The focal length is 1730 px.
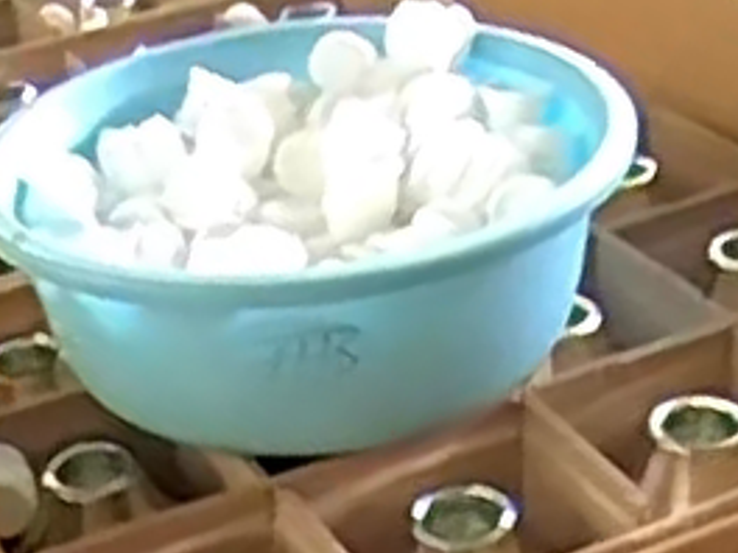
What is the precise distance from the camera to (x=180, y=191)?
1001 millimetres

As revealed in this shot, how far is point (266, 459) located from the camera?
0.922 meters

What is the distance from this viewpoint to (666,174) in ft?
4.099

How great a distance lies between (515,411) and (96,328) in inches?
9.45

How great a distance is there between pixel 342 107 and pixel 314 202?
0.088m

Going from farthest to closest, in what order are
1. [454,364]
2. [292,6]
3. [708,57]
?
[292,6] > [708,57] > [454,364]

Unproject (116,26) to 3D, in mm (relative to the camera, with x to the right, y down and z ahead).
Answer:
(-243, -240, 1640)

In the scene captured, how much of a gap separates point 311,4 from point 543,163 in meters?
0.712

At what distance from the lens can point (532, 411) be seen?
96.5 cm

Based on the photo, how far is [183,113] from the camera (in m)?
1.084

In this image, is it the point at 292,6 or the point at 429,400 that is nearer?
the point at 429,400

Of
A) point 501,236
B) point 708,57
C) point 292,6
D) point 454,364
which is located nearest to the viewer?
point 501,236

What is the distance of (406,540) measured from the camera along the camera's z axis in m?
0.863

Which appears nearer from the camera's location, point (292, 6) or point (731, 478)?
point (731, 478)

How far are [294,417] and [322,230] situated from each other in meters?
0.133

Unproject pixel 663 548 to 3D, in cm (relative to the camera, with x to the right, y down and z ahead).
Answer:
(13.9, 12.9, 83.0)

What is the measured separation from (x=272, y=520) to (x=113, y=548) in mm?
87

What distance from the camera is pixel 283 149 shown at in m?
1.044

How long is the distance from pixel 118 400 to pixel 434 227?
19.8 cm

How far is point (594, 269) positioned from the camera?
1122mm

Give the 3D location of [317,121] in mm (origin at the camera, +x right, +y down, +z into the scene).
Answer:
(-32, -96, 1069)

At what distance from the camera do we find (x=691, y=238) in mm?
1133

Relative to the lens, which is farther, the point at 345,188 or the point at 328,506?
the point at 345,188
